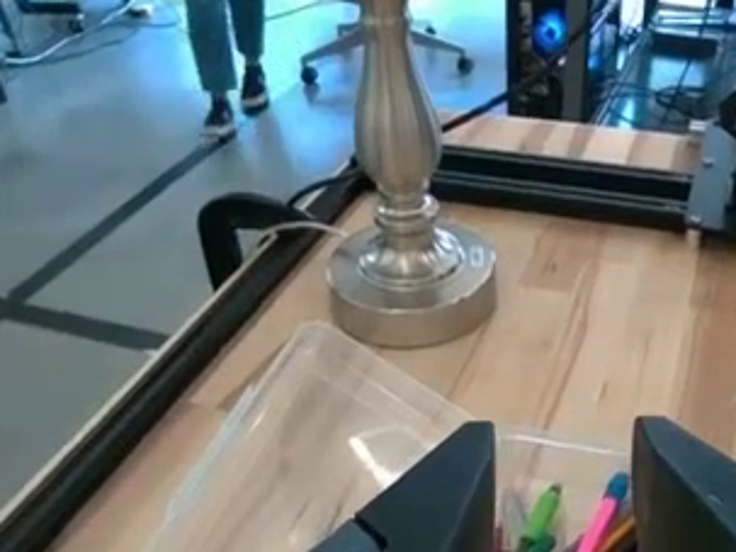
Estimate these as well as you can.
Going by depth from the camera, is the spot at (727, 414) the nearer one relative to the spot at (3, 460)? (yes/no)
Yes

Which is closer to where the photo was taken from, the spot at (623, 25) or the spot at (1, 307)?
The spot at (1, 307)

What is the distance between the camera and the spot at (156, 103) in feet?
Approx. 10.9 feet

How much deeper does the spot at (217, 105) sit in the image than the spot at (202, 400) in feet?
Approx. 8.4 feet

